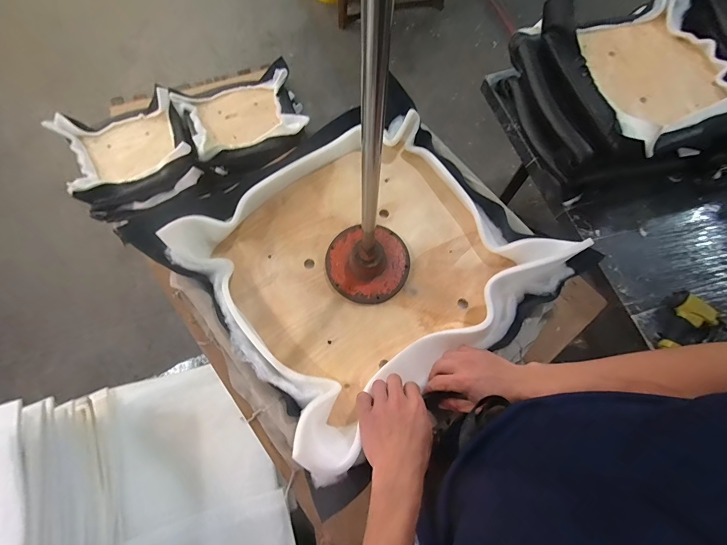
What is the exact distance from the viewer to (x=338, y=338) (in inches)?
22.68

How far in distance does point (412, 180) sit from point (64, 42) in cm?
235.7

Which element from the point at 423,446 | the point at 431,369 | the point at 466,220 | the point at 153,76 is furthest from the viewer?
the point at 153,76

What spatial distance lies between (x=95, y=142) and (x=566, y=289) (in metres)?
1.87

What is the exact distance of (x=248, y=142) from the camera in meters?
1.52

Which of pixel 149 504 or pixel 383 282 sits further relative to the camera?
pixel 149 504

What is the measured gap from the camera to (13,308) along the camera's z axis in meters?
1.65

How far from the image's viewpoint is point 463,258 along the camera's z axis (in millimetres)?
629

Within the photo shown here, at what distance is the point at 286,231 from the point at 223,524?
1.19 metres

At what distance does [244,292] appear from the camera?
1.997 ft

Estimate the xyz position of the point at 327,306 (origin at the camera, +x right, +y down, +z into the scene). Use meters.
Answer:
(-0.062, 0.059, 0.592)

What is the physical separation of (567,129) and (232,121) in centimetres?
135.3

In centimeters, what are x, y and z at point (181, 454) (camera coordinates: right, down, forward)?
(-66.3, 66.3, 127.1)

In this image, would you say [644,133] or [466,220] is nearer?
[466,220]

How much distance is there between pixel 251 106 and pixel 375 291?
1.41 meters

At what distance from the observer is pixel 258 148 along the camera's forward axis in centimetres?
154.5

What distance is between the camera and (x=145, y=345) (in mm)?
1643

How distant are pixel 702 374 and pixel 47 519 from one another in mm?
1434

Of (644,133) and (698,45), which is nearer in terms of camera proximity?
(644,133)

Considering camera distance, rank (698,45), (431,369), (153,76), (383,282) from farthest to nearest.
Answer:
(153,76), (698,45), (383,282), (431,369)

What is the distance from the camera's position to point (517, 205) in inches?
76.48

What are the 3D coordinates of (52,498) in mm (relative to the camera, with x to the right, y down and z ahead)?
(-861, 626, 967)

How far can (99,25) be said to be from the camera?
1.91 meters
